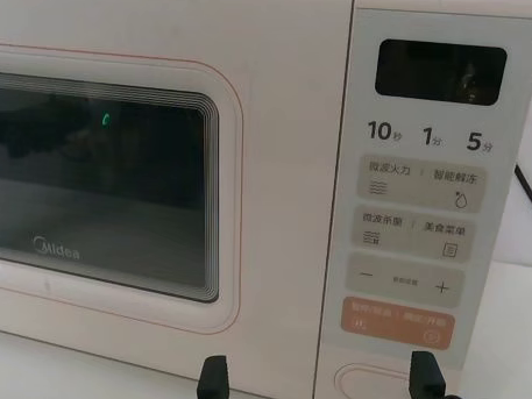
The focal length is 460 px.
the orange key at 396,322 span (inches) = 2
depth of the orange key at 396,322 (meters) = 0.24
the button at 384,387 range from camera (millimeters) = 254
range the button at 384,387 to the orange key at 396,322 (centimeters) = 4
